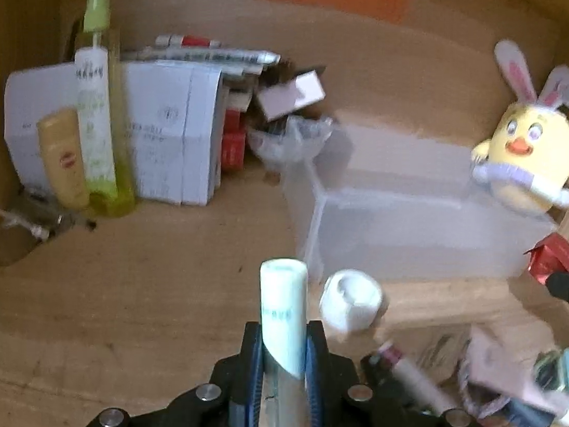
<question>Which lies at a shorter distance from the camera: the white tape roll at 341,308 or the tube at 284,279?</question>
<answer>The tube is closer.</answer>
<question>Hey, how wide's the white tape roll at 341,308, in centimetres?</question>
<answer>Somewhere near 4 centimetres.</answer>
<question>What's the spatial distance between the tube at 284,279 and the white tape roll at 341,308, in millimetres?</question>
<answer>Around 112 millimetres.</answer>
